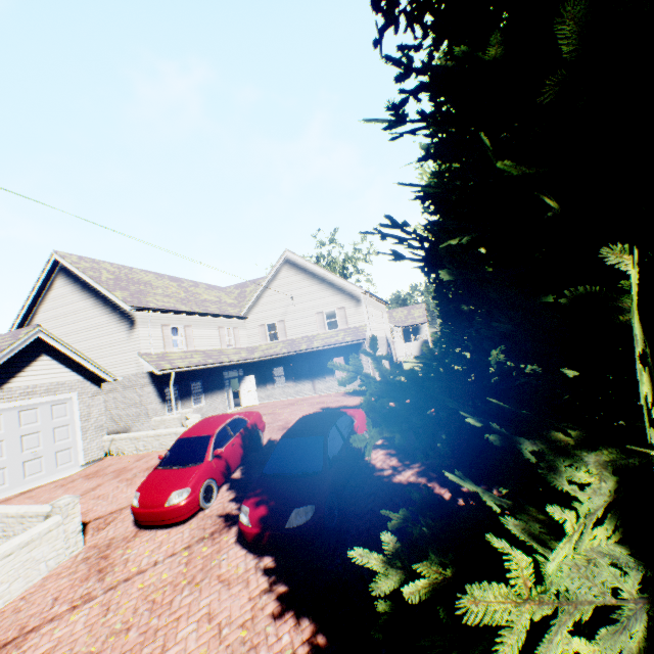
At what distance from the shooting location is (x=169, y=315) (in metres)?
19.5

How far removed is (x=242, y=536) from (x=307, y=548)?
53.4 inches

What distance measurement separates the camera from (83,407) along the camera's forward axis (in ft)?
46.0

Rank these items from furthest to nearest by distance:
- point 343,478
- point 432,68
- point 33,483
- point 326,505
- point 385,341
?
point 385,341 > point 33,483 > point 343,478 > point 326,505 > point 432,68

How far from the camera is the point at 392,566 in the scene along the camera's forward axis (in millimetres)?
2381

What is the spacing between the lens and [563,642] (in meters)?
1.30

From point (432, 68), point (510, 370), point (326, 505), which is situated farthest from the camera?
point (326, 505)

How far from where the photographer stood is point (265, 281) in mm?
25828

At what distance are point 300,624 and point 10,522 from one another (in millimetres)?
8855

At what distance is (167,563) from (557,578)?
812 centimetres

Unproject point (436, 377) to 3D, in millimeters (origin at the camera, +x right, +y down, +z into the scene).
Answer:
(907, 418, 2699)

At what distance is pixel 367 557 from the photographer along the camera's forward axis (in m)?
2.38

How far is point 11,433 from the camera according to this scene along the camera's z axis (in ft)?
38.3

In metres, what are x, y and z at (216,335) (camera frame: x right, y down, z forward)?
(-7.85, 0.61, 23.14)

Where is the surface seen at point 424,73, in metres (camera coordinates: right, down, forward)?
(0.90, -2.35, 3.03)

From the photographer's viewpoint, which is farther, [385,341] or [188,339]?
[385,341]

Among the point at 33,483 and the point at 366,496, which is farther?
the point at 33,483

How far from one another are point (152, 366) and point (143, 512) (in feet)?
32.9

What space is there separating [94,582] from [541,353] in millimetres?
9316

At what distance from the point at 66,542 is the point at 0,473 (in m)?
5.93

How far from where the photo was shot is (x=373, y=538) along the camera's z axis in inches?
250

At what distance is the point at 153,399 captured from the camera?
57.1ft
